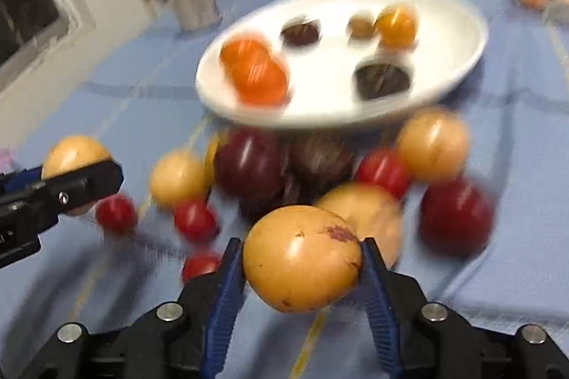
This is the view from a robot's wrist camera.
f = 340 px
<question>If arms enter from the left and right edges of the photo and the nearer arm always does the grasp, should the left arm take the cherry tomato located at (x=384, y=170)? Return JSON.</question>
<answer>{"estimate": "no"}</answer>
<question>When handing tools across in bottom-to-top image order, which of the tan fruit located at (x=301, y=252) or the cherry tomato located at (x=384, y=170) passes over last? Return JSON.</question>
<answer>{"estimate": "the cherry tomato"}</answer>
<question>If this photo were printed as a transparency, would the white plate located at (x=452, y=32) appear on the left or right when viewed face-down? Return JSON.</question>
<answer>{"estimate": "left"}</answer>
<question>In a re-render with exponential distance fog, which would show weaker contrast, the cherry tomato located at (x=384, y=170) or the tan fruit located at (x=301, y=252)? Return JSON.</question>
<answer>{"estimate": "the cherry tomato"}</answer>
